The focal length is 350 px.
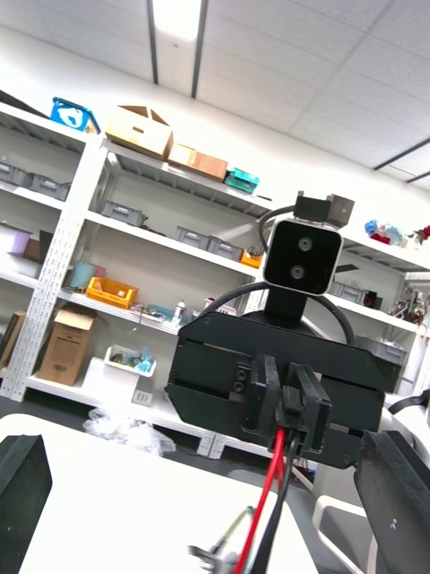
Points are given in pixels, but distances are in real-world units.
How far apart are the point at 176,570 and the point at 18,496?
623 millimetres

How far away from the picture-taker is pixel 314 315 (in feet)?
9.34

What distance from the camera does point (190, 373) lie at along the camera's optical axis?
0.680 ft

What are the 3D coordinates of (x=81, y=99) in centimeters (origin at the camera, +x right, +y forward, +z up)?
(-97.2, 258.8, 138.7)

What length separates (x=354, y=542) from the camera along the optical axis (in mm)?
1009

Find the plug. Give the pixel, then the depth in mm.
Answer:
(290, 419), 132 mm

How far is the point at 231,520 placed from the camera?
2.399ft

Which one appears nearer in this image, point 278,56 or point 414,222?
point 278,56

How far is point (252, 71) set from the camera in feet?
7.28

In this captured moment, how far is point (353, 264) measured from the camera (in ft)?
9.02

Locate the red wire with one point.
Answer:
[261, 502]

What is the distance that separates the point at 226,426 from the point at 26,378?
2.20 m

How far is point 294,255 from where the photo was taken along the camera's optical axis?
0.740 ft

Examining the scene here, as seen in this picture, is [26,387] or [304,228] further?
[26,387]

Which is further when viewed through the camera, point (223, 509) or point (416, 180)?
point (416, 180)

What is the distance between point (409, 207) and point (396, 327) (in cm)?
101.1

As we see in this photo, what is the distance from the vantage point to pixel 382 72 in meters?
1.93

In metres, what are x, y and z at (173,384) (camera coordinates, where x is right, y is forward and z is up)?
(-0.022, 0.204, -0.057)

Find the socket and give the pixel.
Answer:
(213, 550)

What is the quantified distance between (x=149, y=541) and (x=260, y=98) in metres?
2.59
